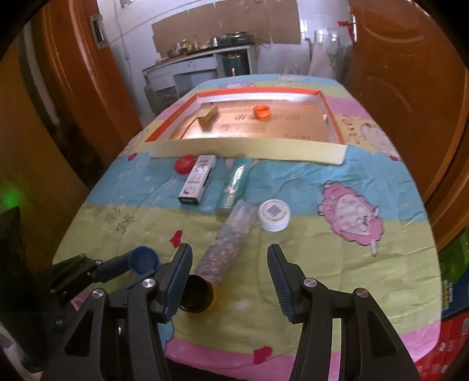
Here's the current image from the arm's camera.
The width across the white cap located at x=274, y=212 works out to 0.03 m.
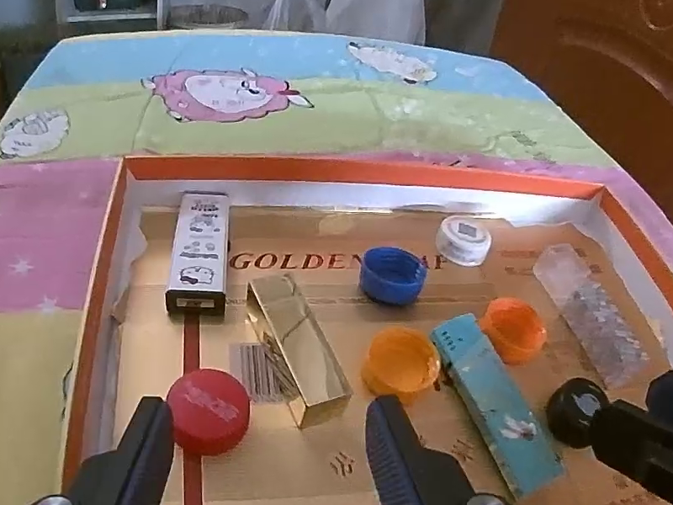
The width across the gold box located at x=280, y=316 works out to 0.02 m.
